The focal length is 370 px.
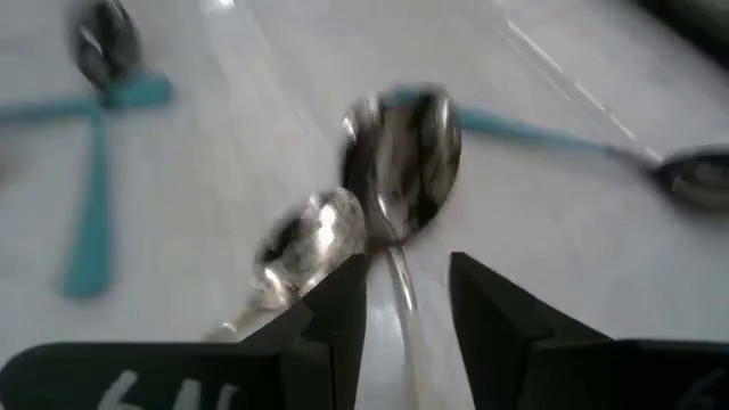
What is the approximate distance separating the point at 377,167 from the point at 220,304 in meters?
0.083

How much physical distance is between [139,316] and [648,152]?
0.824ft

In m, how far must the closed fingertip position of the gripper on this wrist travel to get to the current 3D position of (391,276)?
0.046

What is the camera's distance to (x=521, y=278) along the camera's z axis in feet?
0.511

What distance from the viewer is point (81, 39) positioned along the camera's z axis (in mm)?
205

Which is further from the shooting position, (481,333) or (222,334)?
(222,334)

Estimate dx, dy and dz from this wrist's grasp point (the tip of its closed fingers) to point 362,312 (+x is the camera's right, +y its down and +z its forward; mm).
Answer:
(-12, 10, -10)

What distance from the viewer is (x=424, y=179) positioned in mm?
149

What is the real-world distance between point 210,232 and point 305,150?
0.196 ft

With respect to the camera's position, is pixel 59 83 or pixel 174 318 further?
pixel 59 83

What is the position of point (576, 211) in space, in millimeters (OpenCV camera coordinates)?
(98, 2, 173)

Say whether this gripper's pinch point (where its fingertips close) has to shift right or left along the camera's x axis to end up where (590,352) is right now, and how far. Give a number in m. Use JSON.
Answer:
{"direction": "right", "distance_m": 0.018}

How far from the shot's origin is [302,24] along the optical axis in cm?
23.5

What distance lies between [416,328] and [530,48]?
190 millimetres

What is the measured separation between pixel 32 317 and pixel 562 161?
0.796 ft

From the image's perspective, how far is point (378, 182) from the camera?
147 millimetres

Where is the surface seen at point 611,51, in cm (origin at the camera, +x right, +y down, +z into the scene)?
(15.3, -9.8, 23.1)

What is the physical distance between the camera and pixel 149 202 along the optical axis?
6.62 inches

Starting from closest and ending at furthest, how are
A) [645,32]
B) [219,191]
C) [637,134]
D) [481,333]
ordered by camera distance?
[481,333]
[219,191]
[637,134]
[645,32]

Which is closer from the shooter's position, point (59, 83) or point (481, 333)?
point (481, 333)

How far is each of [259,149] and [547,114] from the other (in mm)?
156

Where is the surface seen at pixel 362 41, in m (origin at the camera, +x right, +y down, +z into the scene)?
(-0.004, -0.103, 0.228)

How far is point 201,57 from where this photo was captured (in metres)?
0.216

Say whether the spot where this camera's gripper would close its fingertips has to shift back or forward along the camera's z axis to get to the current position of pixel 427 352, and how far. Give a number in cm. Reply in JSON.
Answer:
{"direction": "forward", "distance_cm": 3.1}

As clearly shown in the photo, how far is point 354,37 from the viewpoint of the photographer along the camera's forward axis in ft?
0.755

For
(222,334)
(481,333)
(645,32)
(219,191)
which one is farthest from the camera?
(645,32)

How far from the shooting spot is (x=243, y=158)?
182mm
